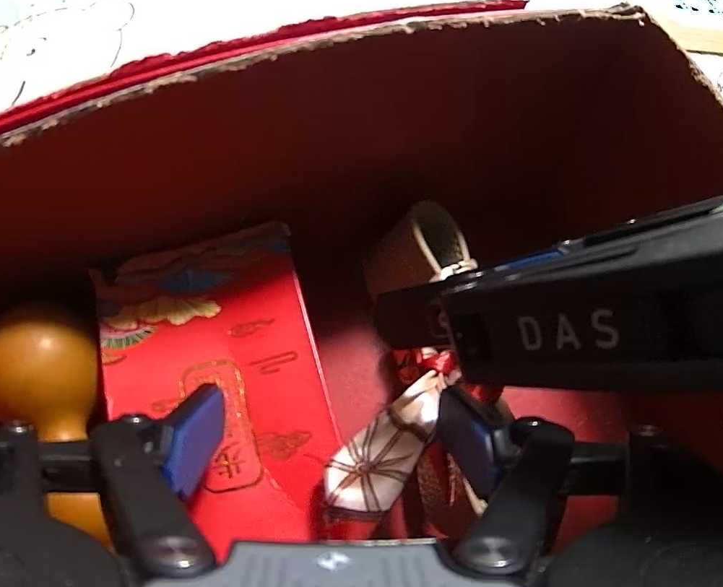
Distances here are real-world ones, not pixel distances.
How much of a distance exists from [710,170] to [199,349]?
7.74 inches

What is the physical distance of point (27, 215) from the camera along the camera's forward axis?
15.4 cm

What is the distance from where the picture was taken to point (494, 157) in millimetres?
226

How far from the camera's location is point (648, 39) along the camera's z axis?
165 mm

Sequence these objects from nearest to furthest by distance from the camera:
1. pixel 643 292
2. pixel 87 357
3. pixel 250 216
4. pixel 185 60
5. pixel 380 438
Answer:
1. pixel 643 292
2. pixel 185 60
3. pixel 380 438
4. pixel 87 357
5. pixel 250 216

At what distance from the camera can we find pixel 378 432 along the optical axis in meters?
0.16

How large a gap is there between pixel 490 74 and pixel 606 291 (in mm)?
133

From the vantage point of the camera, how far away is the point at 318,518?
0.545ft

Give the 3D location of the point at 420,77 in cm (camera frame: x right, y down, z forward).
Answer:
(2.0, -7.1, 16.7)

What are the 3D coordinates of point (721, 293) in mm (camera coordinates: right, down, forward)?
(43, 1, 54)

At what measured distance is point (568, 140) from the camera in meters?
0.23

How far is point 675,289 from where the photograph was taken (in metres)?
0.06

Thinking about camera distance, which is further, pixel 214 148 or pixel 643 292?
pixel 214 148

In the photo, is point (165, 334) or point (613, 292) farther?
point (165, 334)

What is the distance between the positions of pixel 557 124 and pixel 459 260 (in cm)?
7.7

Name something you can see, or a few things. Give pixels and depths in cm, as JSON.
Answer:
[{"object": "open red cardboard box", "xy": [249, 124], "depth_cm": 16.1}, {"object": "red patterned packet", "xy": [213, 341], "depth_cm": 19.0}, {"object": "tan gourd", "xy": [36, 355], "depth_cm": 16.9}]

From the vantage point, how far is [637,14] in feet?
0.53

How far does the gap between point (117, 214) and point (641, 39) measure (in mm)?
205
